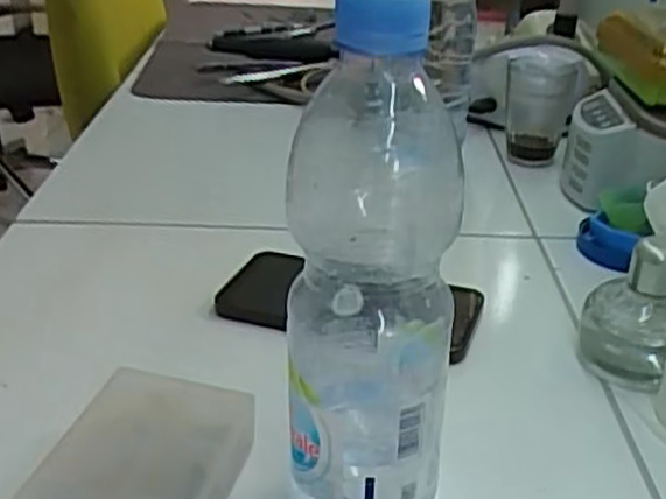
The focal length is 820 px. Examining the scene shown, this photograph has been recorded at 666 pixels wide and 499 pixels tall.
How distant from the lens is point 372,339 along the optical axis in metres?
0.383

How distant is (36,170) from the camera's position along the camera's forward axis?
8.161 ft

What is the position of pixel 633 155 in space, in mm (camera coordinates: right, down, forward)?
(242, -76, 643)

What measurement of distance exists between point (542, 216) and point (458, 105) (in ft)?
0.435

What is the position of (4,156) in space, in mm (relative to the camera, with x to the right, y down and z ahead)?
(-907, -256, 2453)

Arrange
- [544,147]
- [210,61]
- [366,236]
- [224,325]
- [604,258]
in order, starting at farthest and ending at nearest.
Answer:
[210,61] → [544,147] → [604,258] → [224,325] → [366,236]

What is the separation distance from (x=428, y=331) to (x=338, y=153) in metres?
0.087

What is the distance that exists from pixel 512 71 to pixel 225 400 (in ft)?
1.536

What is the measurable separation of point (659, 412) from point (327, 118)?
10.72 inches

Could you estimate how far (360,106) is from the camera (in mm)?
310

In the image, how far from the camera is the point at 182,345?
1.795 feet

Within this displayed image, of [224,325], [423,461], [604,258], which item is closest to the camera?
[423,461]

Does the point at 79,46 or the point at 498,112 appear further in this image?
the point at 79,46

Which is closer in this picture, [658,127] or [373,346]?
[373,346]

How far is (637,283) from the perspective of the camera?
46.7cm

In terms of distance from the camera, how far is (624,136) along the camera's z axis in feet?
2.150

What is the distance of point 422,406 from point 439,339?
4.3cm

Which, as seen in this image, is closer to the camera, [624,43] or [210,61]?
[624,43]

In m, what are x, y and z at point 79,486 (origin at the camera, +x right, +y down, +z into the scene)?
(-0.104, 0.099, 0.357)

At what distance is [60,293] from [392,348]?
1.042 feet

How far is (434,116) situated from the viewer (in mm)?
296

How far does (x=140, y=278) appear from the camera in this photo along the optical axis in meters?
0.595

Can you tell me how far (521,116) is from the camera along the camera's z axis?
811 mm
